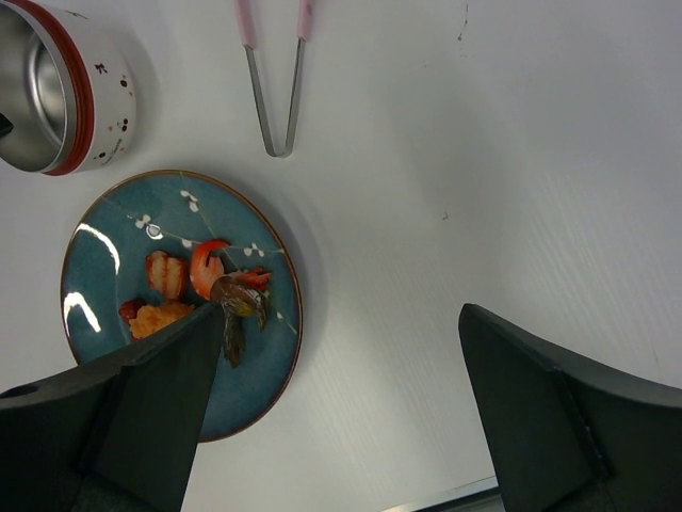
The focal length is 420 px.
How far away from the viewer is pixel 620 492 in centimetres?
6.6

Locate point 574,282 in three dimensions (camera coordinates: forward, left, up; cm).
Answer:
(27.9, -15.4, -1.4)

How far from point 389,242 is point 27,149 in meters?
0.285

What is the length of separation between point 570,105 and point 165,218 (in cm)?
30.5

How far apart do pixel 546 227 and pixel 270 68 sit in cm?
23.1

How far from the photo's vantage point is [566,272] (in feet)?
0.917

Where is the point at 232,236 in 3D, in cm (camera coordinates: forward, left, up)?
(32.1, 8.6, 1.9)

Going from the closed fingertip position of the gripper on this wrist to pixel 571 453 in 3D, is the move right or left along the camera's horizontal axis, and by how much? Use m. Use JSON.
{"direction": "right", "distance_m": 0.044}

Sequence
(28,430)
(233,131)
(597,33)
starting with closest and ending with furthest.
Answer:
(28,430) < (597,33) < (233,131)

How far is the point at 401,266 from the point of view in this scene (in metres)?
0.306

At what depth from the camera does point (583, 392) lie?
0.243ft

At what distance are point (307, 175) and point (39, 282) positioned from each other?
0.281 metres

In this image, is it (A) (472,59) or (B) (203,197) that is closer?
(A) (472,59)

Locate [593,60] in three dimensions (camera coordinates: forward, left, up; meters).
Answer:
(0.263, -0.158, 0.128)

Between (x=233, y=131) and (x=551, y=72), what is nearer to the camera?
(x=551, y=72)

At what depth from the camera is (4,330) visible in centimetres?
40.4

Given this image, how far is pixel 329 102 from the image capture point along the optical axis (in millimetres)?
307

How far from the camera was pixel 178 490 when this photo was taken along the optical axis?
0.360ft

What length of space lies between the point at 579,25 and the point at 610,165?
0.092 meters

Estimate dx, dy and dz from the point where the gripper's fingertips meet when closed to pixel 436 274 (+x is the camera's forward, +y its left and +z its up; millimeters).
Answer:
(151, -67, 9)

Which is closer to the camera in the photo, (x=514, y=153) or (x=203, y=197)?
(x=514, y=153)

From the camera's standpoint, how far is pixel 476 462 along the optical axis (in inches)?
12.07

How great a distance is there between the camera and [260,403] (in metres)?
0.315

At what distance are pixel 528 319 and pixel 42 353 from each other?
17.07 inches

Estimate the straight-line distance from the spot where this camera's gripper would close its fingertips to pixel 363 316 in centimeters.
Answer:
17.0

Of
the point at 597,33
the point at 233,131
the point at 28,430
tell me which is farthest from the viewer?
the point at 233,131

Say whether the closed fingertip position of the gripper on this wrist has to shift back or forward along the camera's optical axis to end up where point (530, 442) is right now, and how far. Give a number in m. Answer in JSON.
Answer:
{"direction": "back", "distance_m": 0.054}
